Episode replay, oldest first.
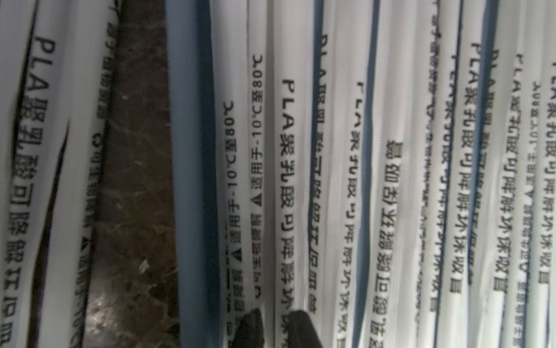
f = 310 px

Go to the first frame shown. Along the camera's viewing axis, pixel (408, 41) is 107 mm out.
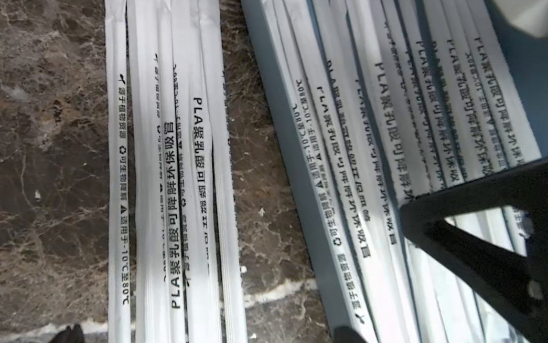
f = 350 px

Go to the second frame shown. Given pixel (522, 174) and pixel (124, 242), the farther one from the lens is pixel (124, 242).
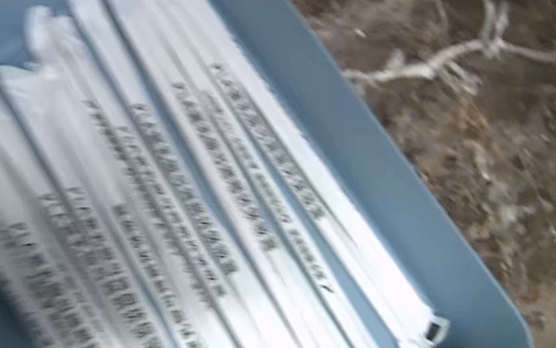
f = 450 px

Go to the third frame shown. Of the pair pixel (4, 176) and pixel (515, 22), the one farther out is pixel (515, 22).
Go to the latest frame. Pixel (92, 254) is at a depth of 195 mm.
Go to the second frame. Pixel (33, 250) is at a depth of 159 mm.
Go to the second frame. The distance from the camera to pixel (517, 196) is 130 mm.
